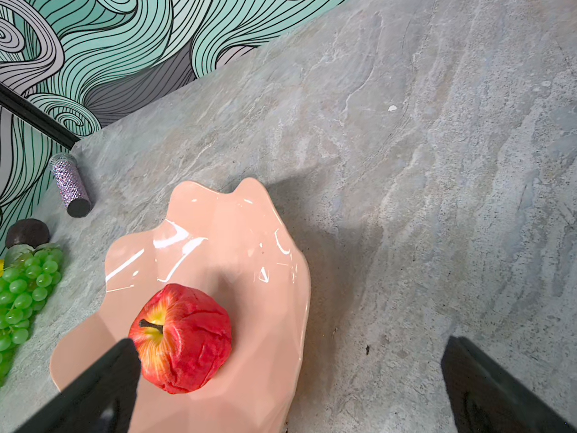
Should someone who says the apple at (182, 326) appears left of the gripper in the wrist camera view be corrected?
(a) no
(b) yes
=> a
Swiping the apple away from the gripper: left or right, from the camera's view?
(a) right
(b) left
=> b
